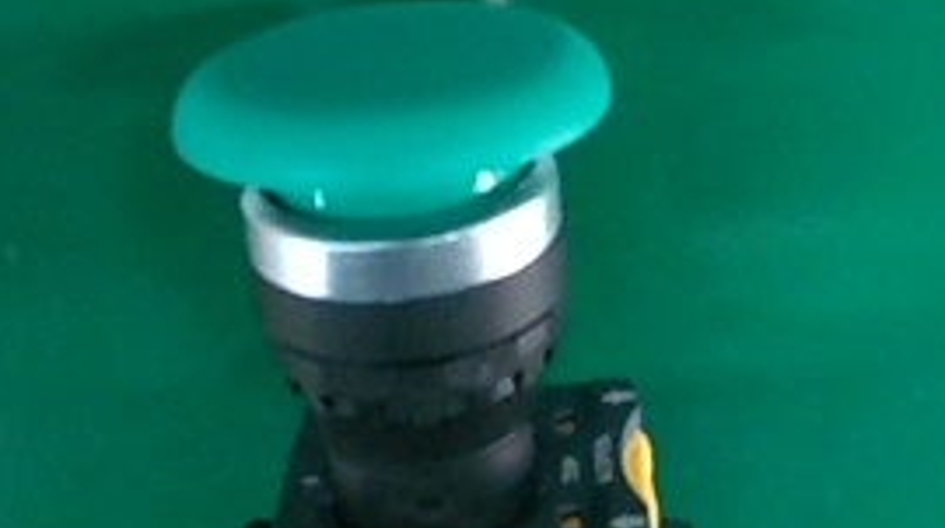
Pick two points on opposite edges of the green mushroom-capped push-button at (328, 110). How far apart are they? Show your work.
Real size ≈ 4.1 cm
Edges: (173, 110), (607, 110)
Size in the image = 607 − 173 = 434 px
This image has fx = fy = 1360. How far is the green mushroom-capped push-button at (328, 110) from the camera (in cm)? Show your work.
Depth = focal length × real size ÷ size in the image = 1360 × 4.1 ÷ 434 = 12.8 cm
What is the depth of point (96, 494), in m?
0.176
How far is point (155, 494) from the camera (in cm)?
17.6
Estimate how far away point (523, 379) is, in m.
0.127
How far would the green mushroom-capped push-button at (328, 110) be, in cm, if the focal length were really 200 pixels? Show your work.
Depth = focal length × real size ÷ size in the image = 200 × 4.1 ÷ 434 = 1.9 cm
